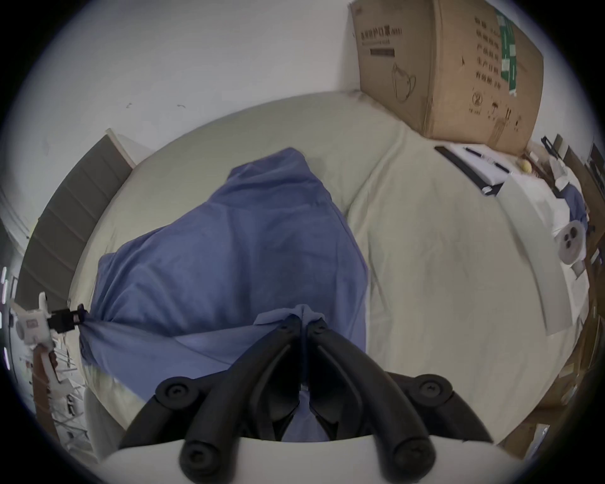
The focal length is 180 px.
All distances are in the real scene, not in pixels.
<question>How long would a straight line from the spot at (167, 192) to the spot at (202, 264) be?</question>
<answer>0.313 metres.</answer>
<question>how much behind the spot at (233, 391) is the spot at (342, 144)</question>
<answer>0.284 metres.</answer>
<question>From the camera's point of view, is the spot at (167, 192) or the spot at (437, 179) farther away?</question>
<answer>The spot at (167, 192).</answer>
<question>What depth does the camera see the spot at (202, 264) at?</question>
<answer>0.213 metres.</answer>
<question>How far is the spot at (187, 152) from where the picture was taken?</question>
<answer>0.511 metres.</answer>
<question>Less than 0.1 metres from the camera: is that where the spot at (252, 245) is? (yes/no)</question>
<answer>No.</answer>
